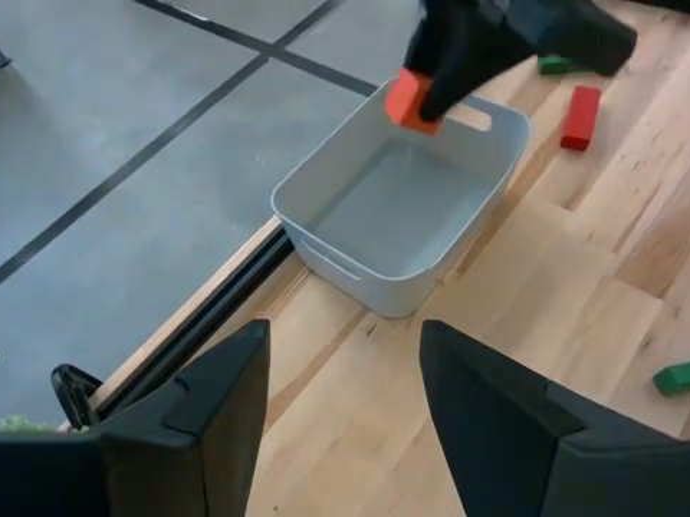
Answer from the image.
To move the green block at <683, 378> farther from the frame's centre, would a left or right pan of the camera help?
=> left
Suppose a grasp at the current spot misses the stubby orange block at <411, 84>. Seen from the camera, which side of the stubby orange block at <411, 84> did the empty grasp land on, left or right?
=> left
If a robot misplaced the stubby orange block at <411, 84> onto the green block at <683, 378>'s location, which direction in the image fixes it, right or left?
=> left
